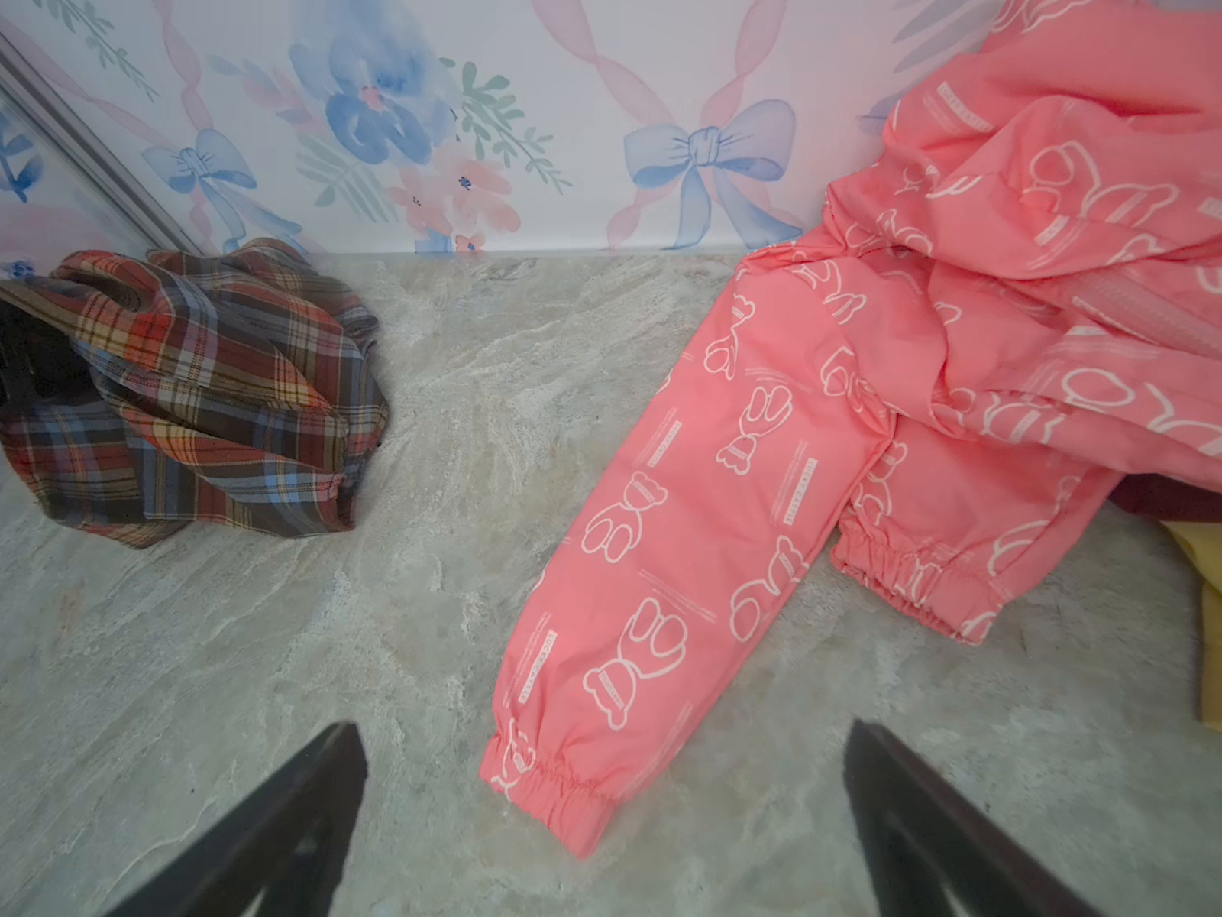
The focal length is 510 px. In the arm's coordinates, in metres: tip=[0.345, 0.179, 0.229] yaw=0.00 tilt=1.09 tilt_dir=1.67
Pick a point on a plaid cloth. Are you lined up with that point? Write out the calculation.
Plaid cloth: pixel (233, 422)
Spot straight below the gripper: (676, 809)
Offset right in the picture ≈ -0.285 m
Offset up in the picture ≈ 0.217 m
Picture right, in the arm's axes = (cos(yaw), sin(yaw)) = (cos(0.00), sin(0.00)) = (1.000, 0.000)
Picture up, in the arm's axes = (-sin(yaw), cos(yaw)) = (0.000, 1.000)
Move = offset right · picture right + offset up · picture up = -0.285 · (1.000, 0.000) + 0.217 · (0.000, 1.000) = (-0.285, 0.217) m
Target = tip + move = (0.345, 0.179) + (-0.285, 0.217) = (0.060, 0.396) m
Length of the move = √((-0.285)² + 0.217²) = 0.358 m
Lined up (within 0.02 m)? 0.358 ≥ 0.02, so no
